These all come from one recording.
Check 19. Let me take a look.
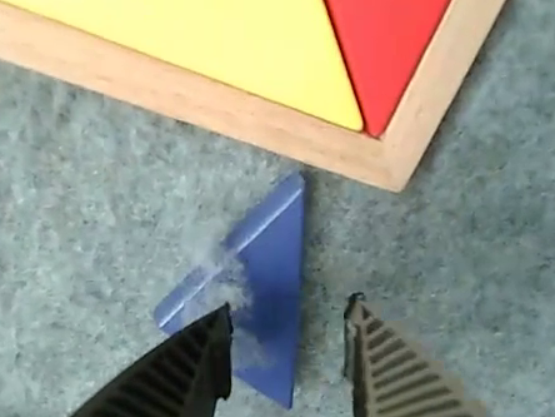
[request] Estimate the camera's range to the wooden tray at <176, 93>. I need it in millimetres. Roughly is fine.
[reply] ~106 mm
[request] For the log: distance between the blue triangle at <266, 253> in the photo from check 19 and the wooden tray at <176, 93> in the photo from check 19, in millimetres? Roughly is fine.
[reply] ~41 mm
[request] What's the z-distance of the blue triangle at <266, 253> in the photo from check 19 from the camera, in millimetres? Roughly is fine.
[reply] ~126 mm
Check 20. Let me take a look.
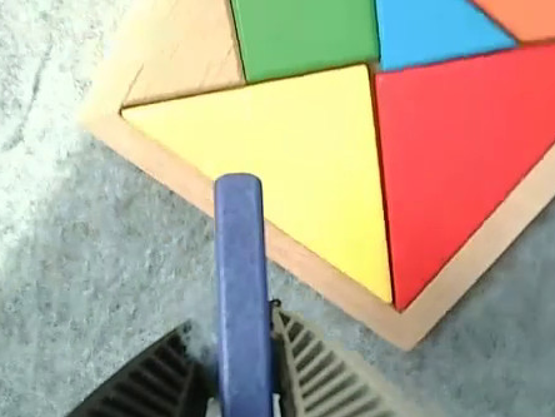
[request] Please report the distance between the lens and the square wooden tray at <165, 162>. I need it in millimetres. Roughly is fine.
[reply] ~161 mm
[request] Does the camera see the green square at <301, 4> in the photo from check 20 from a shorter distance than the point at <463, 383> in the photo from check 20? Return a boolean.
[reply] true
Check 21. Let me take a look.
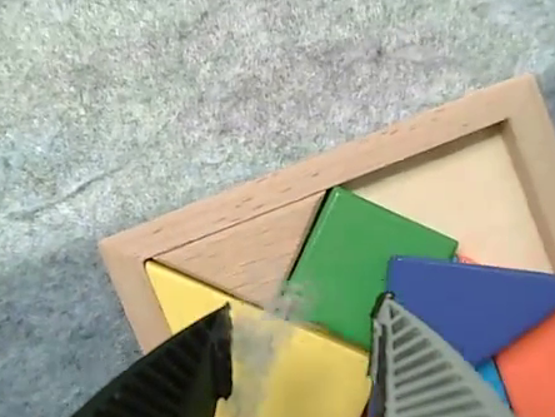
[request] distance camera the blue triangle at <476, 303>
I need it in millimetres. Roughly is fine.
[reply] ~141 mm
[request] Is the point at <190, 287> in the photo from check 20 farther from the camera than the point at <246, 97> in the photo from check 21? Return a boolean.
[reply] true
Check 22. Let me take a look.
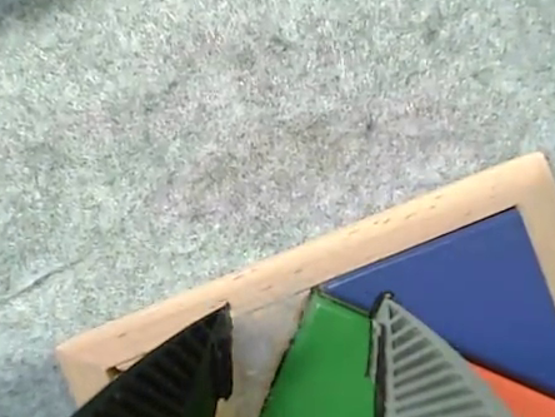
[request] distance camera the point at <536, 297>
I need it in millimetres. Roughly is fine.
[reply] ~129 mm
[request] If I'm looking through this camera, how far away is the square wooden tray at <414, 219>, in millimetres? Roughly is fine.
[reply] ~129 mm
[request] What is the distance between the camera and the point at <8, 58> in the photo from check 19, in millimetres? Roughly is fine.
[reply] ~98 mm
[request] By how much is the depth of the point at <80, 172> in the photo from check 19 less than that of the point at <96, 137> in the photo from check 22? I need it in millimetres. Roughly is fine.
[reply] 20 mm
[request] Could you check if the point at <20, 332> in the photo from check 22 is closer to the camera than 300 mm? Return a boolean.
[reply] true
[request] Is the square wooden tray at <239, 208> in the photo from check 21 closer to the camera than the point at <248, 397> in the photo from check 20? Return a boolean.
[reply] false
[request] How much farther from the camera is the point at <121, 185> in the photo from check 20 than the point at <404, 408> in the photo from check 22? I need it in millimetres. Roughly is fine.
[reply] 82 mm
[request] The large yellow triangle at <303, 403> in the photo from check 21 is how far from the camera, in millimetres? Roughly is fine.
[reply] ~146 mm
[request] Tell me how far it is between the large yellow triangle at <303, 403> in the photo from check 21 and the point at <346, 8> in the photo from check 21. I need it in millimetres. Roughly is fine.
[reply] ~106 mm
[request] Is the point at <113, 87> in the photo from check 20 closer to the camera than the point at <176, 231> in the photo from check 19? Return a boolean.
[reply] false
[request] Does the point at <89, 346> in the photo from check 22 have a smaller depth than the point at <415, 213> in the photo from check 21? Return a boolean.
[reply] true
